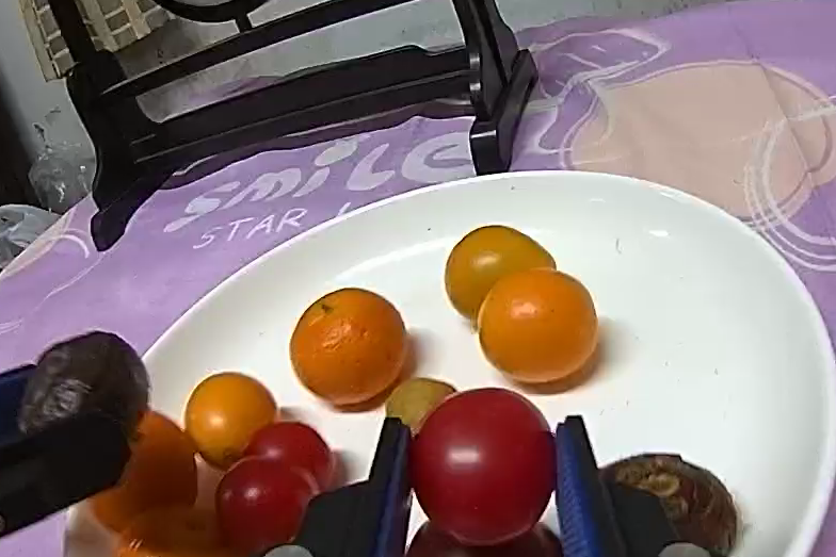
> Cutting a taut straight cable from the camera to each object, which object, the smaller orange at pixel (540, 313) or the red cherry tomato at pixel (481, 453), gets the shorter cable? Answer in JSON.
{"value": "the red cherry tomato"}
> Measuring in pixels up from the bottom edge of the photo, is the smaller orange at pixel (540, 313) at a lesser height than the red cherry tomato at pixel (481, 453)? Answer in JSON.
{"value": "no"}
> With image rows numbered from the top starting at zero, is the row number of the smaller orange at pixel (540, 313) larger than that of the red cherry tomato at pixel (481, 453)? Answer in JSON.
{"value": "no"}
